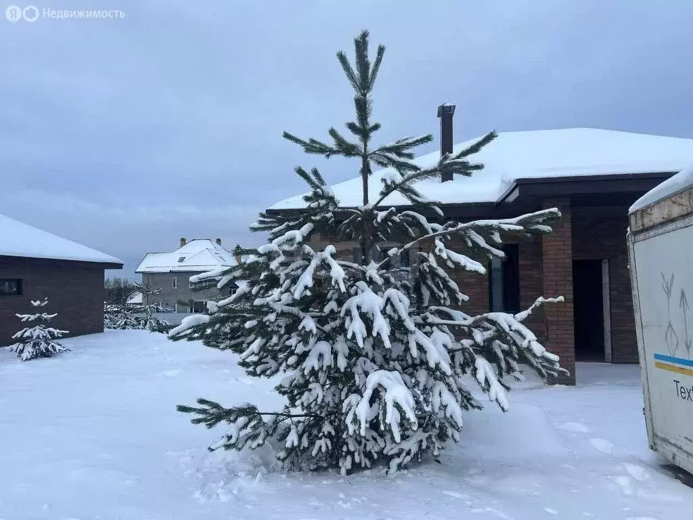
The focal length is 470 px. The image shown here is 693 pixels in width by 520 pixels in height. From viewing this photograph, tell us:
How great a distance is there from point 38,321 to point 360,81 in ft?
52.0

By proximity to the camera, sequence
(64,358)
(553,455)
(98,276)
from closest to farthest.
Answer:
(553,455) < (64,358) < (98,276)

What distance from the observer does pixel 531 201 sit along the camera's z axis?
815 cm

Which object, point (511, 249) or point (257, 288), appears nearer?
point (257, 288)

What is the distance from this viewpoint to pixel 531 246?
31.2 ft

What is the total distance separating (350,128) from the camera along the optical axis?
14.5 feet

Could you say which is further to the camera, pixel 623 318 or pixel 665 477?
pixel 623 318

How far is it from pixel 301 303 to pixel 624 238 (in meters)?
8.05

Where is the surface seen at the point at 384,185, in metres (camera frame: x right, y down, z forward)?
(0.36, -0.71, 4.46)

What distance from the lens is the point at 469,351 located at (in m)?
4.11

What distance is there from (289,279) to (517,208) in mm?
6177

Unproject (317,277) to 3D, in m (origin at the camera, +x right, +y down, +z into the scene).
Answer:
(-0.26, 0.15, 4.20)

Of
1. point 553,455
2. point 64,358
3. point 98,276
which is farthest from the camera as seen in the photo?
point 98,276

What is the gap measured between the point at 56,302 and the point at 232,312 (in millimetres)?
16464

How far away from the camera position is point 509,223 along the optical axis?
423 cm

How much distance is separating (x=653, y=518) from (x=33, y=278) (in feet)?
59.6

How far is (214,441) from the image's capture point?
5305 millimetres

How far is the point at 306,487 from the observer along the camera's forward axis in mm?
3840

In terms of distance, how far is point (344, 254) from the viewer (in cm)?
761

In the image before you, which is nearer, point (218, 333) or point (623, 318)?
point (218, 333)

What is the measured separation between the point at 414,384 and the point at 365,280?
3.28 feet

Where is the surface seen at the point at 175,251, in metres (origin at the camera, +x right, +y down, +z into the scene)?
(-16.03, -0.79, 43.97)

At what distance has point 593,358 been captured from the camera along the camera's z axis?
10414 mm
